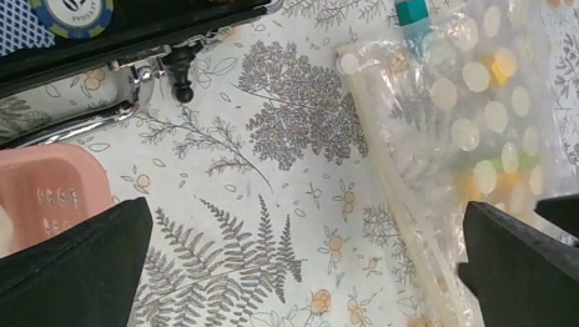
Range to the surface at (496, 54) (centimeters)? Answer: 50.0 centimeters
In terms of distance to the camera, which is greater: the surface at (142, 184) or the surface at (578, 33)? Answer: the surface at (578, 33)
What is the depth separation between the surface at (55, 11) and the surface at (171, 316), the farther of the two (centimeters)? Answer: 6.5 centimeters
